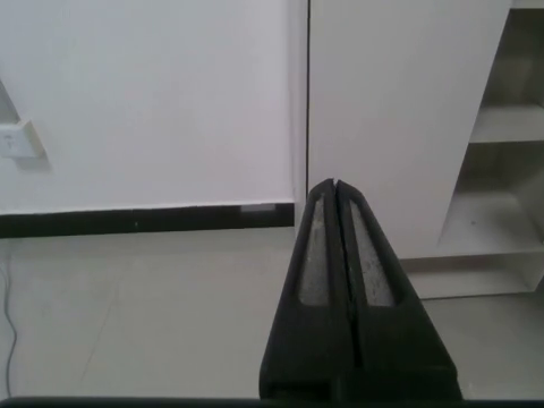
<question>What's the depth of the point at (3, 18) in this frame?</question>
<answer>about 0.588 m</answer>
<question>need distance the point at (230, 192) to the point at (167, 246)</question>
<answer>about 0.171 m</answer>
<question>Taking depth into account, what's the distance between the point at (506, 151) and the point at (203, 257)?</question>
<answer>about 0.625 m</answer>
